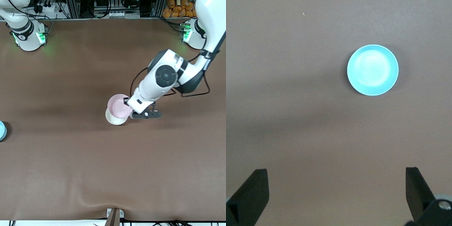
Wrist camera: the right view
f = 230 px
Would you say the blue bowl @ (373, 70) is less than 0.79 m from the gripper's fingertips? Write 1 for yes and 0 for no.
1
